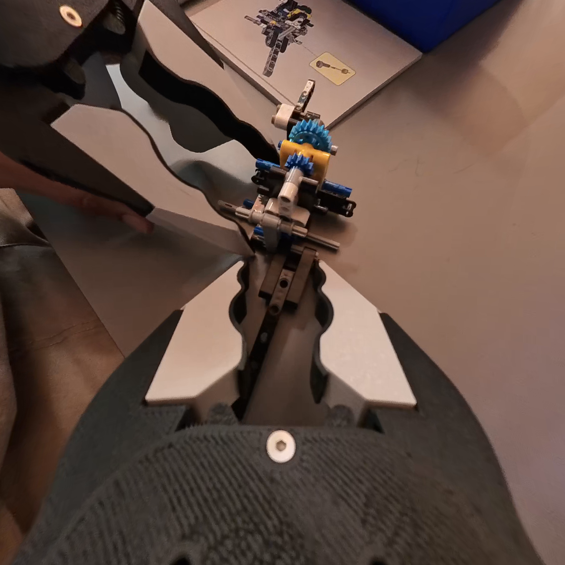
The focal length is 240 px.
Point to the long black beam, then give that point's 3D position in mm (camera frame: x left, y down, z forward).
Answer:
(276, 305), at (3, 14, 143)

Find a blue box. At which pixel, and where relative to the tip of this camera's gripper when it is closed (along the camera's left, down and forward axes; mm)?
[428, 18], offset (-116, -196, 36)

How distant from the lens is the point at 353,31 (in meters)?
0.212

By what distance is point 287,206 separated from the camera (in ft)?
0.379

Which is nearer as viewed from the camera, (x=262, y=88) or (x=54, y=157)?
(x=54, y=157)

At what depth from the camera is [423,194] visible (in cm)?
17.1

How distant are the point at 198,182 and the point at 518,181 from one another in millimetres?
235

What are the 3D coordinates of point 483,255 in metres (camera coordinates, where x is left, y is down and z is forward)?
(-0.134, -0.018, 0.159)

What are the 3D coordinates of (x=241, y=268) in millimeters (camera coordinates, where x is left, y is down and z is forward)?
(21, -7, 121)

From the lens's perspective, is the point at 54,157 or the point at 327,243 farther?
the point at 327,243

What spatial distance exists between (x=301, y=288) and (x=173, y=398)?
0.095 m

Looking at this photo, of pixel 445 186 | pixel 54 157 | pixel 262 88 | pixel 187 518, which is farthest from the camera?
pixel 262 88

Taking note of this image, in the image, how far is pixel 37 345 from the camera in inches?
5.80

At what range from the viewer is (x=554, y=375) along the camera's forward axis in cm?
13.8

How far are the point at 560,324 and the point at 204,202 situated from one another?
223 millimetres

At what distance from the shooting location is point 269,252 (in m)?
0.159

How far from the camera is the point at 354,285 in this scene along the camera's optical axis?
0.154 meters

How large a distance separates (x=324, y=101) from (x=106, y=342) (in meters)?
0.235

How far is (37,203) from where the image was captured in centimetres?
16.9
